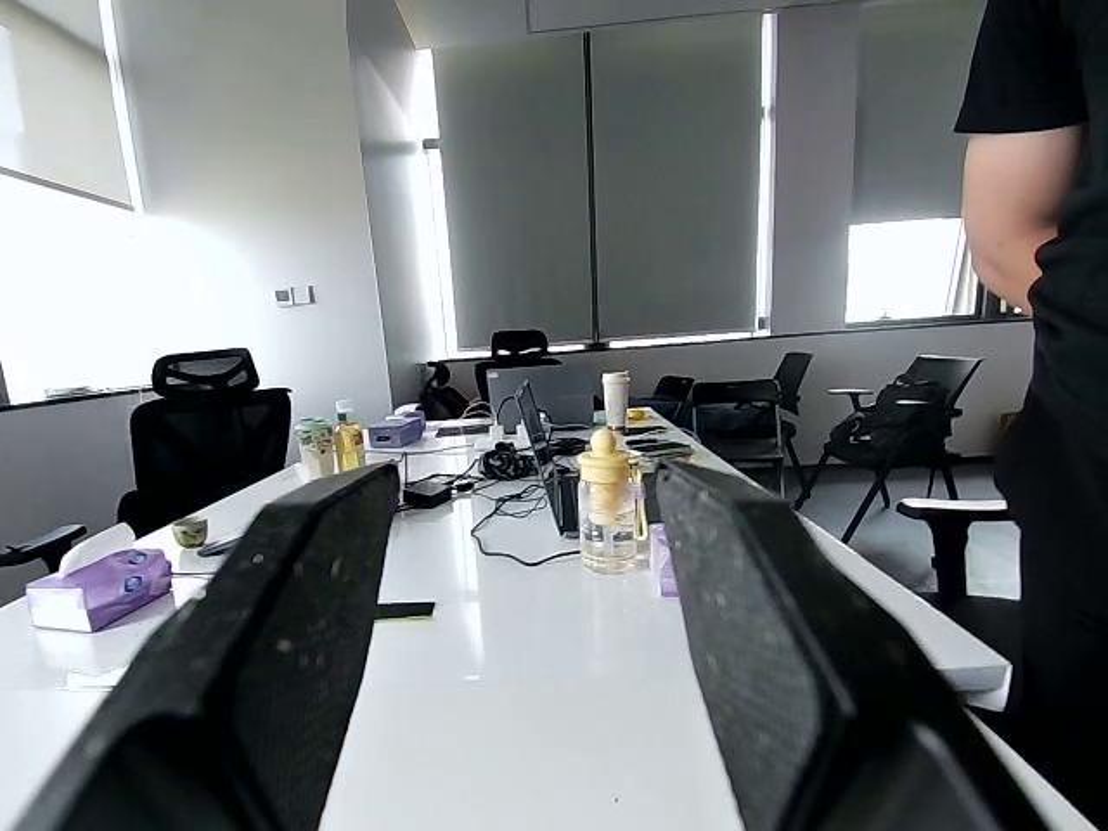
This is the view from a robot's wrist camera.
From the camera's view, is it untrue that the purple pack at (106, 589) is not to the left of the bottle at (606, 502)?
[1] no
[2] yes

[2]

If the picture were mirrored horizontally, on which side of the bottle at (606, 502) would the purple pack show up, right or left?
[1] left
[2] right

[2]

